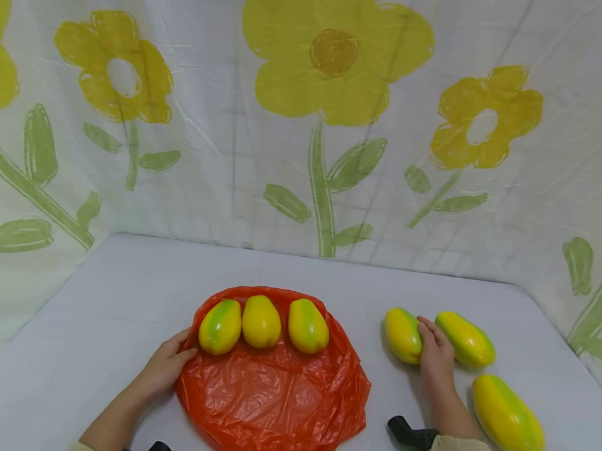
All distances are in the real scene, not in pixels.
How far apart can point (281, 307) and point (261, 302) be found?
44 millimetres

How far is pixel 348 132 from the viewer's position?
1.723 feet

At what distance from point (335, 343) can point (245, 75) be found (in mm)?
512

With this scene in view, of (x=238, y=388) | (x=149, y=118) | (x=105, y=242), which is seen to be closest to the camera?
(x=238, y=388)

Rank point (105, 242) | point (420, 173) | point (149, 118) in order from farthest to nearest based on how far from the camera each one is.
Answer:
point (105, 242) → point (420, 173) → point (149, 118)

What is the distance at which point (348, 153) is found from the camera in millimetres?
550

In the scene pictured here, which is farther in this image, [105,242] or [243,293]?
[105,242]

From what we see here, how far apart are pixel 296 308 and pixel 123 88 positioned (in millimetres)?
510

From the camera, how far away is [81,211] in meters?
0.556

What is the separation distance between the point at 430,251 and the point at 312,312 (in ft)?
1.086

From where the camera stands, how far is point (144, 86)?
0.474 metres

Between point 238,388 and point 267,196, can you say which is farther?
point 267,196

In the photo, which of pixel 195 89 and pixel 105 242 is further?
pixel 105 242

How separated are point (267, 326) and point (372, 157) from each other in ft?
1.237

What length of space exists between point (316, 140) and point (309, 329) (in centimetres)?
35.9

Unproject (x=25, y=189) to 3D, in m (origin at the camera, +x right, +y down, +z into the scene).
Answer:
(-0.432, -0.064, 0.425)

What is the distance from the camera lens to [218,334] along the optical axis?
461mm

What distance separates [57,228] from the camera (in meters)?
0.492

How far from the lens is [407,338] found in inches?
20.50

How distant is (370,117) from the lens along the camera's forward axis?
1.676ft

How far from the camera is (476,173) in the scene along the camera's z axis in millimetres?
576

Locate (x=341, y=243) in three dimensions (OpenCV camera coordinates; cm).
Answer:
(9.2, 4.7, 69.5)

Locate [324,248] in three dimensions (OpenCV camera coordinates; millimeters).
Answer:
(54, 59, 706)
